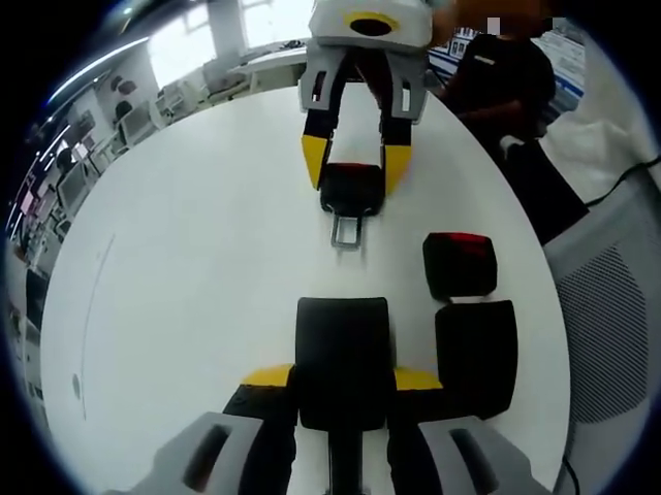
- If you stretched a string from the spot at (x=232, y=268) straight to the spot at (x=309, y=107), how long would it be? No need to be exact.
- 0.14 m
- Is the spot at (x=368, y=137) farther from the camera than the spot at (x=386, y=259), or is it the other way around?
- the spot at (x=368, y=137)
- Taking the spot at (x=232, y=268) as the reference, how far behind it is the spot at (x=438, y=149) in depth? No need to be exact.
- 0.07 m
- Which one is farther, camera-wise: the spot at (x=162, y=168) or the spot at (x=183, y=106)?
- the spot at (x=183, y=106)
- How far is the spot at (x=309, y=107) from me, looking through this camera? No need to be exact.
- 0.14 m
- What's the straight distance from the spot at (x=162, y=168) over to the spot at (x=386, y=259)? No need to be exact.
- 0.39 m
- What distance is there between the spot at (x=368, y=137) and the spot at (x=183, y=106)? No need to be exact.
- 4.25 m
